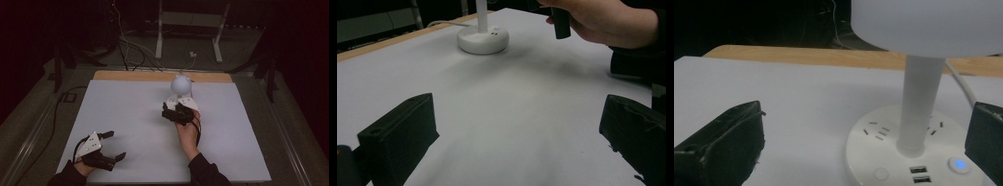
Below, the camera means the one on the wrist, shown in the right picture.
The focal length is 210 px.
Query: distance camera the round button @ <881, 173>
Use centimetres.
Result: 16.7
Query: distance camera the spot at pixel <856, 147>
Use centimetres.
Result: 18.8
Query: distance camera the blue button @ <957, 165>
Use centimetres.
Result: 16.3
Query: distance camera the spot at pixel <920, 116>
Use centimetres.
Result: 14.9
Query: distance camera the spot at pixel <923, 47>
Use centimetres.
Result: 8.7
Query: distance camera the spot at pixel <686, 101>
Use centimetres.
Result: 32.2
